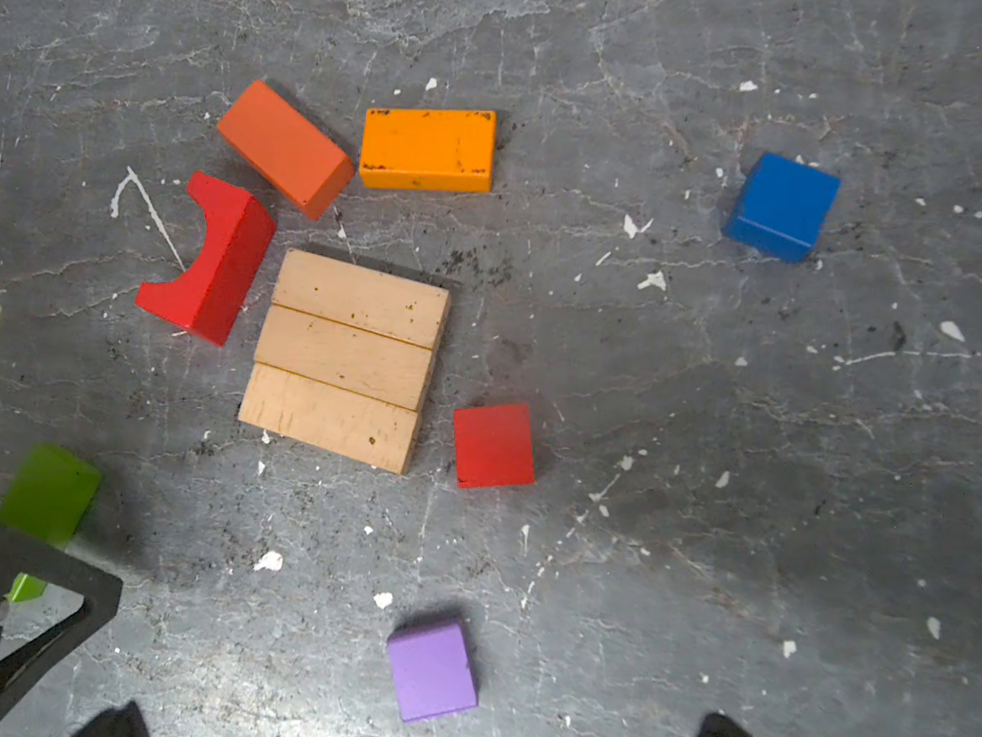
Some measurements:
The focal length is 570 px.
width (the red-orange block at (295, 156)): 3.1 cm
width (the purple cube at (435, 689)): 2.9 cm
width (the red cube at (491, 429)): 3.0 cm
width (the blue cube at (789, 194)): 3.2 cm
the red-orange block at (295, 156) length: 6.3 cm
